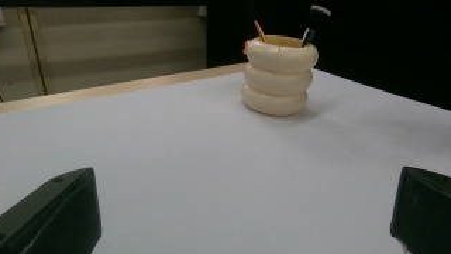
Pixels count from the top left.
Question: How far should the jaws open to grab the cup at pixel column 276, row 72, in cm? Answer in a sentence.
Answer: The true width of the cup at pixel column 276, row 72 is 9.7 cm.

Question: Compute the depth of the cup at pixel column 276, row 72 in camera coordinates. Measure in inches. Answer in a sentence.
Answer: The distance between the lens and the cup at pixel column 276, row 72 is 16.6 in.

